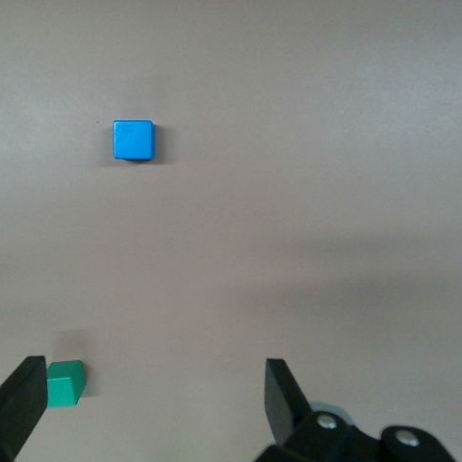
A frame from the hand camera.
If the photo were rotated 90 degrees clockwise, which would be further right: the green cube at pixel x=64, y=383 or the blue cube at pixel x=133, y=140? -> the blue cube
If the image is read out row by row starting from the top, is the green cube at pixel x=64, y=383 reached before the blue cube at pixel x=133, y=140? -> no
